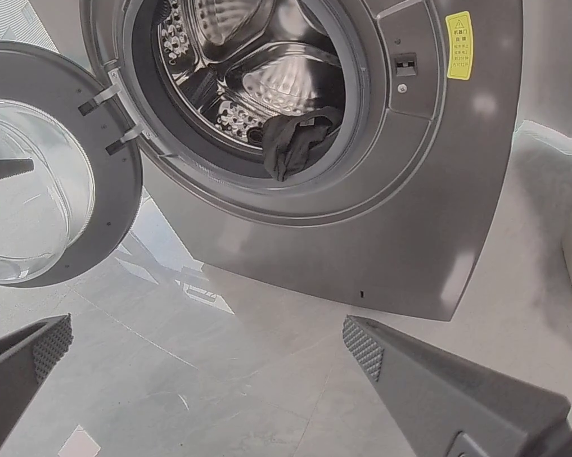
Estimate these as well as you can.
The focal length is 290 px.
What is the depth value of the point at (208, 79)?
Measured from the camera, the point at (208, 79) is 56.9 centimeters away.

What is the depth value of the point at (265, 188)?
Measured from the camera, the point at (265, 188) is 41.9 centimeters away.

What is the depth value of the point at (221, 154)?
Measured from the camera, the point at (221, 154) is 45.3 centimeters away.

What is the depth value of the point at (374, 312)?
Measured from the camera, the point at (374, 312) is 58.1 centimeters away.

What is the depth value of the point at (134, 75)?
Measured from the camera, the point at (134, 75) is 32.5 centimeters away.

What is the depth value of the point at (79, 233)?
Measured from the camera, the point at (79, 233) is 43.0 centimeters away.

